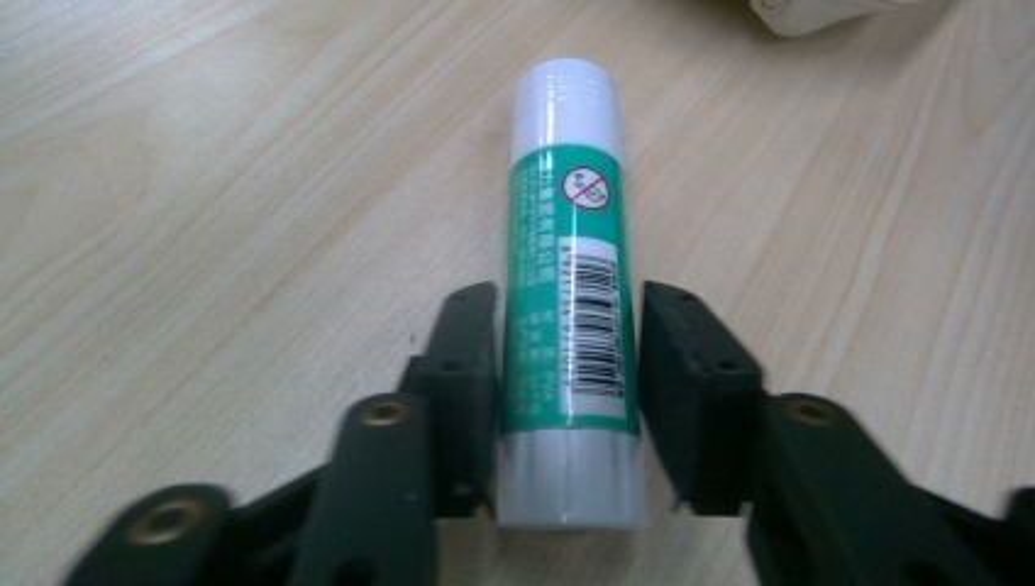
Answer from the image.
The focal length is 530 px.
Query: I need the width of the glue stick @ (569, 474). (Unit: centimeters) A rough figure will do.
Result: 2cm
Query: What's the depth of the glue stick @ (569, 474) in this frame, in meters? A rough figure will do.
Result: 0.08m
